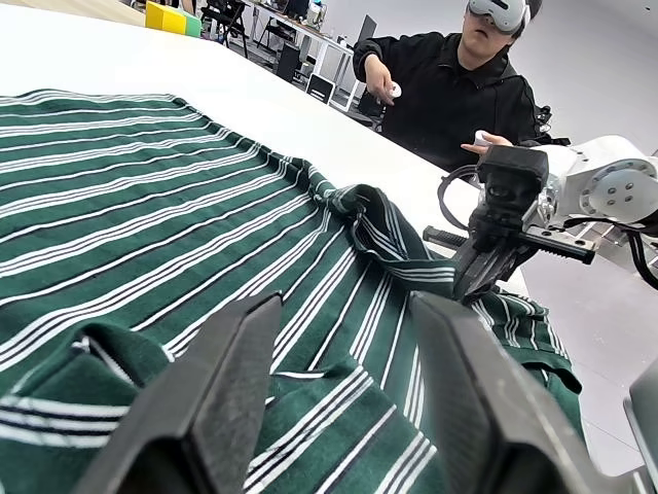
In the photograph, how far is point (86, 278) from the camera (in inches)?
5.49

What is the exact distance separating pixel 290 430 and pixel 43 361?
0.290 feet

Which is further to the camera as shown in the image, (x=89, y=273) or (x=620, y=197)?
(x=620, y=197)

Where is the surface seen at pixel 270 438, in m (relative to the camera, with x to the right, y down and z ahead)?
(-0.025, 0.065, 0.118)

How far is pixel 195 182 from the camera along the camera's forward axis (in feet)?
0.826

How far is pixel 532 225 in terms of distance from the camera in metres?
0.252

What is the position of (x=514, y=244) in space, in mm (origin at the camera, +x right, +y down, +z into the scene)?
(142, -18, 250)

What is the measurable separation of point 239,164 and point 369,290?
192 millimetres

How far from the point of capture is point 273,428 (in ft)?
0.395

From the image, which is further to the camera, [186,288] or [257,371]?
[186,288]

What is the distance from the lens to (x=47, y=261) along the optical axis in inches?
5.40

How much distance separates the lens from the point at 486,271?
24.5cm

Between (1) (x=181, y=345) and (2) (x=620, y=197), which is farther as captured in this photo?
(2) (x=620, y=197)

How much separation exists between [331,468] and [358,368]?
48 mm

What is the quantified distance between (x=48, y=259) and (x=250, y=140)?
263 mm

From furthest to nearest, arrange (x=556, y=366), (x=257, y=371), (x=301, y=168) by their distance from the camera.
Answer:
(x=301, y=168), (x=556, y=366), (x=257, y=371)

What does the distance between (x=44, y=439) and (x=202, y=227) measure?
0.465 ft

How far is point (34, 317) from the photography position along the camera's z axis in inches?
4.65

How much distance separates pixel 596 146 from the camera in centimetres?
29.1

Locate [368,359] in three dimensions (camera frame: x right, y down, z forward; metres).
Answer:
(0.018, 0.054, 0.178)

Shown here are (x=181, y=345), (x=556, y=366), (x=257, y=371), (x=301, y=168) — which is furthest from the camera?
(x=301, y=168)

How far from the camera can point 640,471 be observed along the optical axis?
16.4 centimetres

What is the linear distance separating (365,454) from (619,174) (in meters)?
0.304
